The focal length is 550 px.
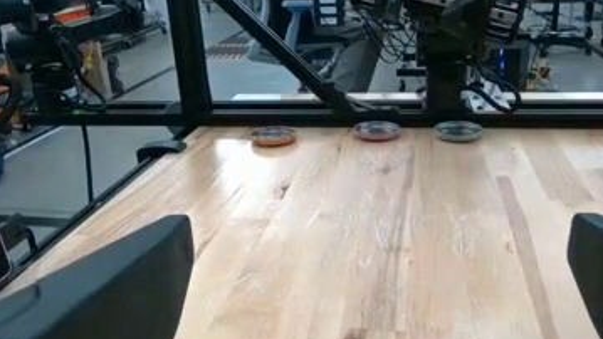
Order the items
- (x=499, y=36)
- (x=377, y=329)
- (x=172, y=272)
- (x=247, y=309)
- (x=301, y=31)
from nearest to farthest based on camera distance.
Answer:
1. (x=172, y=272)
2. (x=377, y=329)
3. (x=247, y=309)
4. (x=499, y=36)
5. (x=301, y=31)

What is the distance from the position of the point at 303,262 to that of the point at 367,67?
7.772 feet

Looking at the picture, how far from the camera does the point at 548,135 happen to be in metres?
0.678

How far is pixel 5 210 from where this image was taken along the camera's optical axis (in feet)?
7.775

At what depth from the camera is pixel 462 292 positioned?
398 millimetres

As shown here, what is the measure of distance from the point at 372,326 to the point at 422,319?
0.115ft

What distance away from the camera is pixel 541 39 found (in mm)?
4321

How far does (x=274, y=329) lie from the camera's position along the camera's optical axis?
14.89 inches

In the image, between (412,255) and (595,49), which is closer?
(412,255)

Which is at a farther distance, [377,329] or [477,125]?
[477,125]

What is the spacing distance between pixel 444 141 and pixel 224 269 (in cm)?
35.5

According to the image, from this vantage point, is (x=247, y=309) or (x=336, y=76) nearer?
(x=247, y=309)

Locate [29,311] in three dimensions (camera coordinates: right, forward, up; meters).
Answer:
(-0.034, 0.070, -0.018)

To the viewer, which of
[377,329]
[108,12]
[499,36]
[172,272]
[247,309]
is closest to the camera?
[172,272]

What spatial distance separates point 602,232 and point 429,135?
0.625 metres

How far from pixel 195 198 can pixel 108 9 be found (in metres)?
0.595

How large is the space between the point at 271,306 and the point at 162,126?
0.505 metres

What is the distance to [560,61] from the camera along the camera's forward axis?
12.935 feet

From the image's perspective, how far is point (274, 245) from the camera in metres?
0.480

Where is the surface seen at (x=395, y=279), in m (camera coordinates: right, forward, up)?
(0.073, 0.420, -0.084)

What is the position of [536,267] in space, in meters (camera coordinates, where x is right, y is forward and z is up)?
(0.184, 0.419, -0.077)

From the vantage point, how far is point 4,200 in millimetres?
2460

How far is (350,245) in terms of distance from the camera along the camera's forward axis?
470 mm
